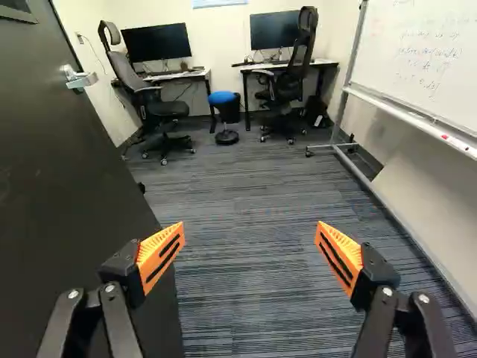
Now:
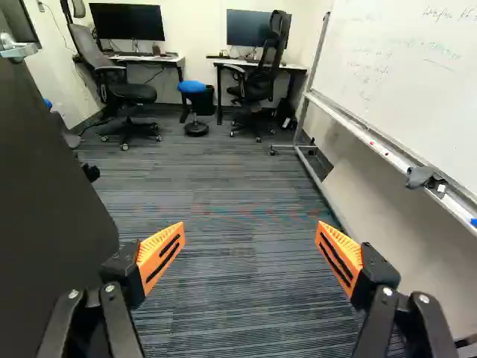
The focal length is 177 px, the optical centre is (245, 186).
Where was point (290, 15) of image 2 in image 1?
[316, 9]
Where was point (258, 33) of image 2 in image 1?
[282, 34]
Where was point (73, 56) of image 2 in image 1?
[112, 81]
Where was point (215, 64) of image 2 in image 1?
[241, 71]
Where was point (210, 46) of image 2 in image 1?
[234, 55]
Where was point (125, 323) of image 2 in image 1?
on the gripper
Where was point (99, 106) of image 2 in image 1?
[137, 125]
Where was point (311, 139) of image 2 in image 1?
[350, 135]
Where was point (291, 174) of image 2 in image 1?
[333, 175]
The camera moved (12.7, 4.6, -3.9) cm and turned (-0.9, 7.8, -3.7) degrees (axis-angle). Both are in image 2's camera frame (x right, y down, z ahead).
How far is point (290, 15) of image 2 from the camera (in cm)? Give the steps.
In image 1: (316, 9)
Lens distortion: small
With the camera's turn undone = (316, 9) rotated by (0.9, -7.8, 3.7) degrees = (301, 16)
Parallax in x = 301 - 290 = 11 px
Pixels from centre = 301 - 245 = 56 px
Depth = (focal length * move right - pixels from centre * move ahead) / parallax = (177 * 12.7 - 56 * (-3.9)) / 11 = (2247.9 - (-218.4)) / 11 = 2466.3 / 11 = 224.2 cm
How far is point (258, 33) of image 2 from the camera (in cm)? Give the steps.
In image 1: (282, 34)
Lens distortion: small
With the camera's turn undone = (282, 34) rotated by (0.9, -7.8, 3.7) degrees = (267, 35)
Parallax in x = 267 - 258 = 9 px, too small to triangulate
Depth by eye ≈ 227.8 cm
